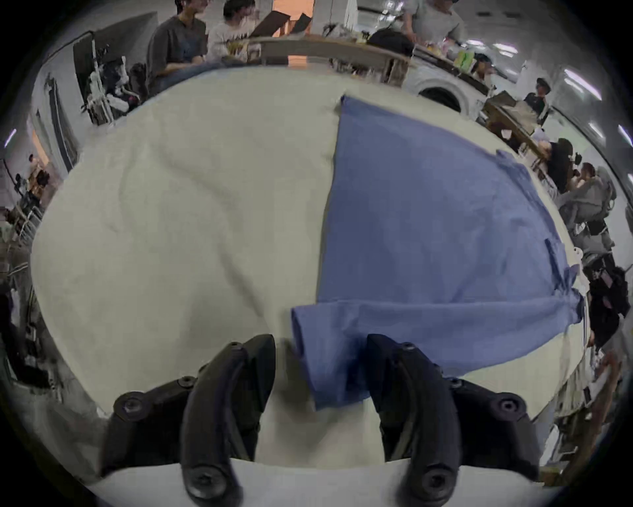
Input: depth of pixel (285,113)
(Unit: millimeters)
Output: Around 179 mm.
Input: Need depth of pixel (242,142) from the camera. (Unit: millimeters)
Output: Pixel (242,142) sits about 149 mm away.
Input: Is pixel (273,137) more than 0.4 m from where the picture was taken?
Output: nope
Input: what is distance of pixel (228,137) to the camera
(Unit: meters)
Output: I'd say 0.152 m.
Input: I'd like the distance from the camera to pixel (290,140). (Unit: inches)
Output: Around 6.2 in.
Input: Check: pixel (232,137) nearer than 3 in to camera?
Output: nope
